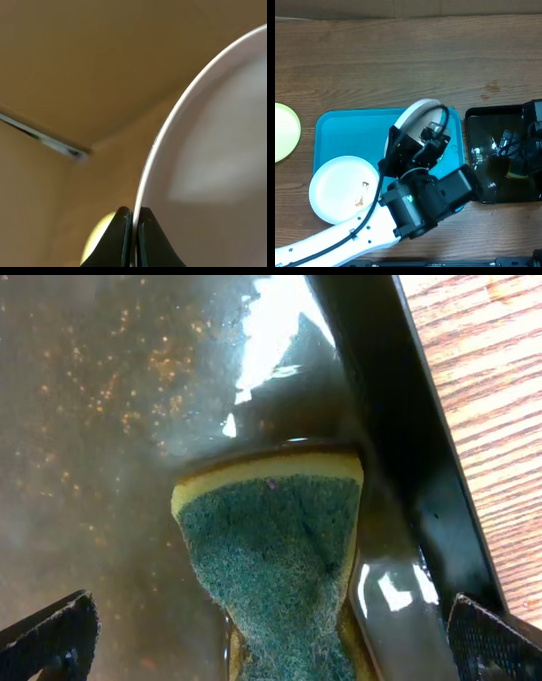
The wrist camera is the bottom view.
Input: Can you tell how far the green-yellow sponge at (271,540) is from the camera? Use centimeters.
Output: 9.4 centimeters
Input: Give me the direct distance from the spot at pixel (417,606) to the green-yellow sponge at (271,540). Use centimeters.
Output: 6.8 centimeters
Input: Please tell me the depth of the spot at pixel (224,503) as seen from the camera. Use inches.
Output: 3.8 inches
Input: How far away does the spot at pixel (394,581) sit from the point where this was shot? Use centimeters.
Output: 12.7 centimeters
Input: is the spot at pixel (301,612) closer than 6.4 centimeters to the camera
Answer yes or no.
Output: no
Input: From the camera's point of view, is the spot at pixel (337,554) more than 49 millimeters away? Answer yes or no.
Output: yes
